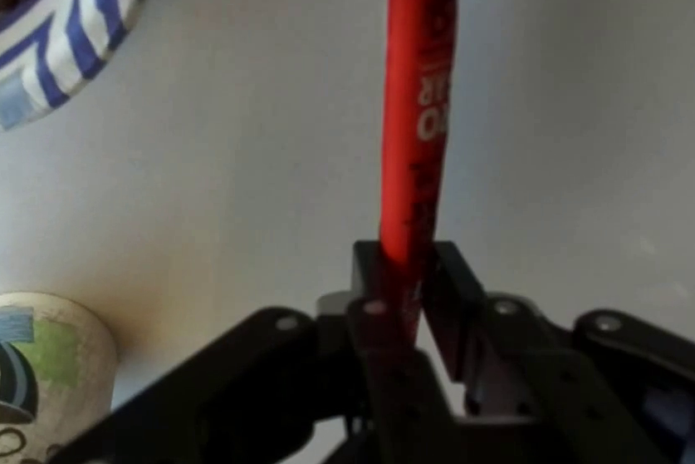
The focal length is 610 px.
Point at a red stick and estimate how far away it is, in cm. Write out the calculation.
Position in the image: (423, 66)
Edges: (384, 128), (446, 131)
Size in pixels = √((446 − 384)² + (131 − 128)²) = 62 px
Actual size ≈ 1.3 cm
Depth = focal length × actual size ÷ size in pixels = 610 × 1.3 ÷ 62 = 12.8 cm
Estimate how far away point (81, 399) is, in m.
0.205
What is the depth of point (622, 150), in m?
0.196
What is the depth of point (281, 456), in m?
0.119
